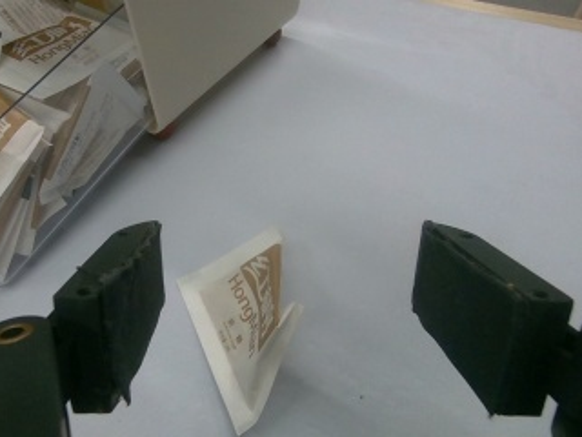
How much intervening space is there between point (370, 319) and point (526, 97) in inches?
7.61

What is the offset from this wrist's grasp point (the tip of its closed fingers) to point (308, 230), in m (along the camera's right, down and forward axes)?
(0.010, -0.001, 0.078)

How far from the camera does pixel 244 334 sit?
5.80 inches

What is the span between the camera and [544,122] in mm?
250

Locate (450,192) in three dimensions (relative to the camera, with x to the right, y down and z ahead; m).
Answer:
(0.081, -0.013, 0.210)

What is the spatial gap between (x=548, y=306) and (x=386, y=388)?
9.4cm

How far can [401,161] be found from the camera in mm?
223

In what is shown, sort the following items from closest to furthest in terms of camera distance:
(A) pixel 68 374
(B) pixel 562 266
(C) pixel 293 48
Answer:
1. (A) pixel 68 374
2. (B) pixel 562 266
3. (C) pixel 293 48

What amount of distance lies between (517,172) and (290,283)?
0.461ft

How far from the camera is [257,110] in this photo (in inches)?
9.66

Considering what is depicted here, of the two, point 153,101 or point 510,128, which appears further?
point 510,128

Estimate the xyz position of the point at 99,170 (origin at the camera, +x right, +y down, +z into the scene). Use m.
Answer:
(-0.093, -0.023, 0.183)

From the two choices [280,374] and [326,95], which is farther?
[326,95]

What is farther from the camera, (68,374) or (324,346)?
(324,346)

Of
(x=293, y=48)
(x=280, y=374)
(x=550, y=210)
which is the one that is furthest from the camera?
(x=293, y=48)

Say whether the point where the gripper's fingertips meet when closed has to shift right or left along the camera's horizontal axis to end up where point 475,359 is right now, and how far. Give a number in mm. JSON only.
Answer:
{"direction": "right", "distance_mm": 37}

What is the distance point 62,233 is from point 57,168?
0.128 feet

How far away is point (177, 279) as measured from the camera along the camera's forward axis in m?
0.170

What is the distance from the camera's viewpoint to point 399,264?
0.182 m

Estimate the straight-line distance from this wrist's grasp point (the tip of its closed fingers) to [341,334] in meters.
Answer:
0.066

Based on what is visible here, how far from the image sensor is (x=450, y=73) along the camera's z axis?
0.278 m

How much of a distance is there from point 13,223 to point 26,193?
0.013 meters

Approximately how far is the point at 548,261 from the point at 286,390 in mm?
131

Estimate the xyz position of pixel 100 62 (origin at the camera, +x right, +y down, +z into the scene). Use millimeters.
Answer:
(-88, -72, 174)

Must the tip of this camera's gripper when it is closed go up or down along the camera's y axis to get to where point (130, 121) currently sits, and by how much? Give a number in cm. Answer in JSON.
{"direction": "up", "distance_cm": 5.4}

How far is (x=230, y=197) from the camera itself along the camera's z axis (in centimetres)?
20.1

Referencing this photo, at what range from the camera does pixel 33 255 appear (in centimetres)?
17.3
